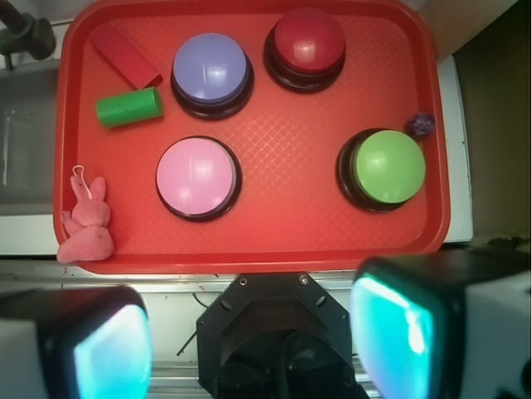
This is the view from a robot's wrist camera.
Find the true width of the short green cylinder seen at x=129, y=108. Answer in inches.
1.1 in.

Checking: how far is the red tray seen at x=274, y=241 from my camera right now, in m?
0.280 m.

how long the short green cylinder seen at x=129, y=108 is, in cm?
6.3 cm.

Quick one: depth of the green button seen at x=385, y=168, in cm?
24.9 cm.

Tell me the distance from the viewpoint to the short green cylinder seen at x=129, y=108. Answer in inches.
10.1 in.

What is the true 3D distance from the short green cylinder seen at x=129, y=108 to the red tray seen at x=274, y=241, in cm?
19.3 cm.

